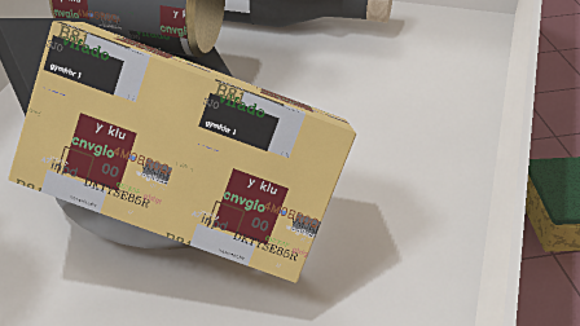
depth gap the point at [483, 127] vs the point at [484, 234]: 91mm
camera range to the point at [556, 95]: 616mm
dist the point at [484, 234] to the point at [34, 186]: 275mm
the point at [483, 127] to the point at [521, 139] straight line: 211mm
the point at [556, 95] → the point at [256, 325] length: 329mm
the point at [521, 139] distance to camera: 369mm
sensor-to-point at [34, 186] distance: 395mm
